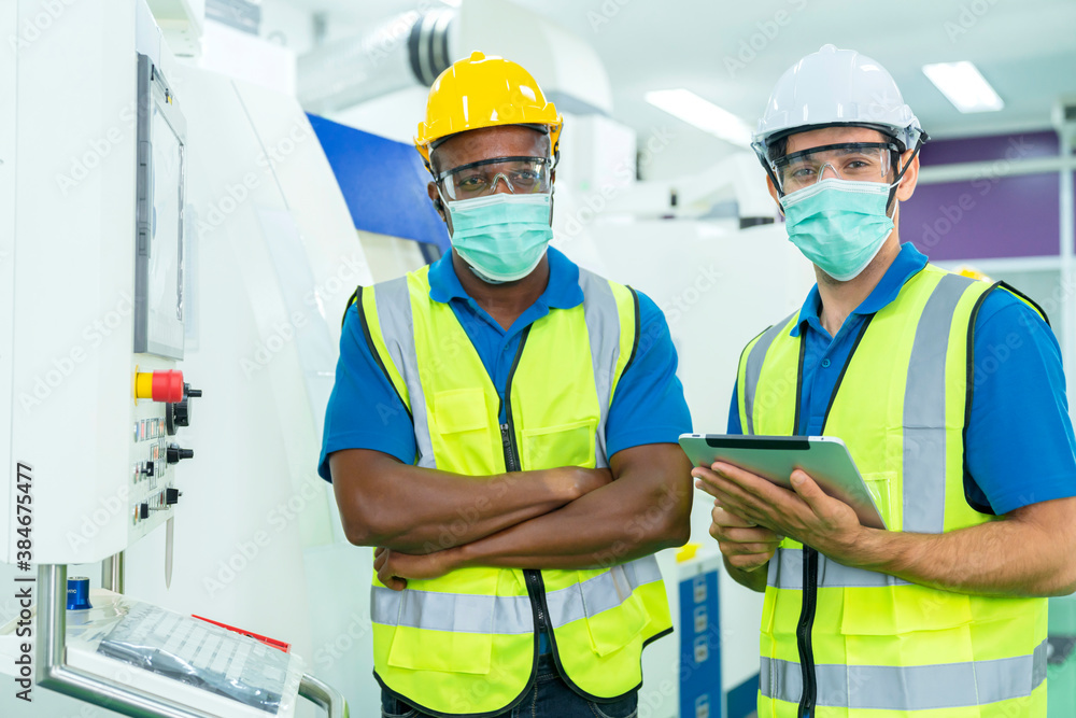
How distant is the safety glasses located at 835,164 from the tablet computer located at 788,460 in meters?
0.50 meters.
How distant is the surgical face mask located at 839,224 from the yellow hard hat located at 484,101 in meters?
0.56 meters.
How distant is the white hard hat located at 837,99 from the blue polo shirt located at 498,348 in meters?
0.61 meters.
How distant is the surface at 844,516 from the surface at 519,506 in meters?
0.47 meters.
